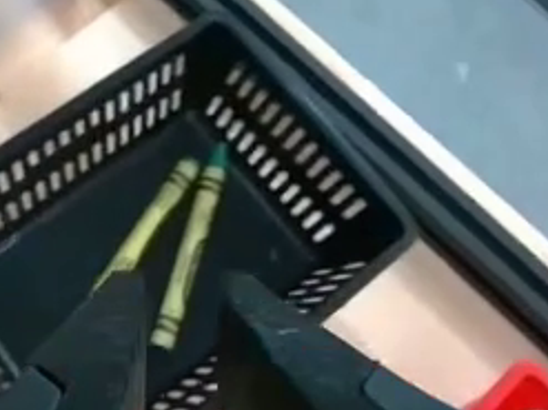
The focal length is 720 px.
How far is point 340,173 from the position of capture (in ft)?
0.91

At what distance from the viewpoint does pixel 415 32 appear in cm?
144.4

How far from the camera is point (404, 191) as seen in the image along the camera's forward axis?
0.32 meters

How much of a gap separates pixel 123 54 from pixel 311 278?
0.13m

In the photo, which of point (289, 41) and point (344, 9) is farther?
point (344, 9)

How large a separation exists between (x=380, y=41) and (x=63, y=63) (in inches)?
45.99

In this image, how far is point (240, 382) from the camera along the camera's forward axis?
9.3 cm

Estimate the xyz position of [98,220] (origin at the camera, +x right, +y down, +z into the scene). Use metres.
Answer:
(-0.071, 0.006, 0.286)

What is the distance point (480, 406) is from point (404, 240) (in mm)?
58

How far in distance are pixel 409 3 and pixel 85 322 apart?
1.47 metres

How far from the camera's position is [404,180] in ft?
1.04

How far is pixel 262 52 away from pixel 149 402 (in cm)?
13.7

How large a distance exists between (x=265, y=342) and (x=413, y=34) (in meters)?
1.42

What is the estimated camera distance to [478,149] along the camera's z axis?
1.39 m

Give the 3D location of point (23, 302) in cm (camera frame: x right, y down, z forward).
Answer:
(-9.6, 3.8, 26.6)

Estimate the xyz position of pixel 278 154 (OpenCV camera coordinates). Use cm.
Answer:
(0.1, -2.0, 29.4)

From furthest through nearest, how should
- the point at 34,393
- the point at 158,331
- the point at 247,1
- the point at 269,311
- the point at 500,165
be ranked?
1. the point at 500,165
2. the point at 247,1
3. the point at 158,331
4. the point at 269,311
5. the point at 34,393

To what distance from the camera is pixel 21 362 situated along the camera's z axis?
25.9 centimetres

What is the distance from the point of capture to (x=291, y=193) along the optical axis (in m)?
0.30

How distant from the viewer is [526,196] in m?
1.39

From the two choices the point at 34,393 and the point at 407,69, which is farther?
the point at 407,69

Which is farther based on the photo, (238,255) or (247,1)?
(247,1)

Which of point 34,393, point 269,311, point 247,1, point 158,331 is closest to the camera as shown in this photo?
point 34,393
